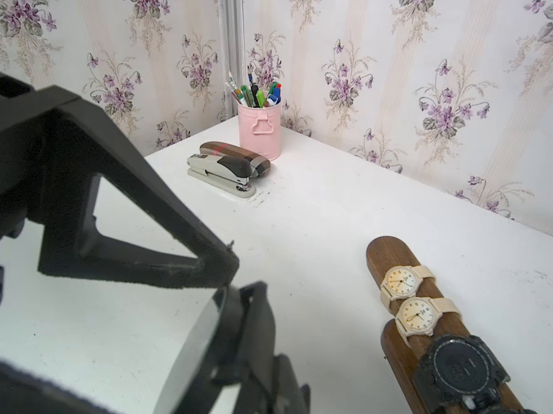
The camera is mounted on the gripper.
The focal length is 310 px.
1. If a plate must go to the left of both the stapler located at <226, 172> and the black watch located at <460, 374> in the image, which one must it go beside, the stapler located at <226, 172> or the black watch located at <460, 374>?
The stapler.
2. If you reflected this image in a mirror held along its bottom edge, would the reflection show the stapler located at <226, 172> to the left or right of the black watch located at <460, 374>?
Left.
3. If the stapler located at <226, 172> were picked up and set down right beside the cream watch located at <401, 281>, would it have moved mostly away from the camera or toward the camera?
Toward the camera.
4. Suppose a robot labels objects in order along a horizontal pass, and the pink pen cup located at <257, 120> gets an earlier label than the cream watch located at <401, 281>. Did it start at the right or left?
Left.
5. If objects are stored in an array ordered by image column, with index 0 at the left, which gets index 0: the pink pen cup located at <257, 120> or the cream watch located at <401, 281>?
The pink pen cup.
